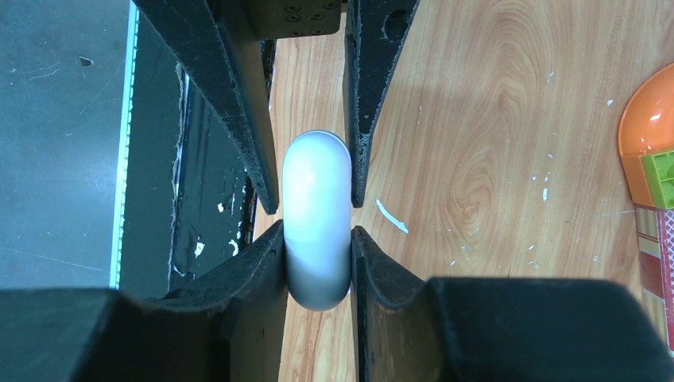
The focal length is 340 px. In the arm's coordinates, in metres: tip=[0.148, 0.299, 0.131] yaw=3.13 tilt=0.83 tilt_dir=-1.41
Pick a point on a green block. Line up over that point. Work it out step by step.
Green block: at (658, 162)
Going straight down, the gripper lands at: (319, 230)
Offset right in the picture ≈ 0.178 m
Offset up in the picture ≈ 0.028 m
Picture right, in the arm's axes = (cos(yaw), sin(yaw)) = (cos(3.13), sin(3.13)) = (-1.000, 0.012)
Picture up, in the arm's axes = (-sin(yaw), cos(yaw)) = (-0.012, -1.000)
Move = offset right · picture right + offset up · picture up = 0.178 · (-1.000, 0.012) + 0.028 · (-0.012, -1.000) = (-0.178, -0.026) m
Goal = tip + move = (0.148, 0.299) + (-0.178, -0.026) = (-0.030, 0.273) m
Length of the move = √((-0.178)² + (-0.026)²) = 0.180 m
Lined up to begin with (within 0.02 m)? 0.180 ≥ 0.02, so no
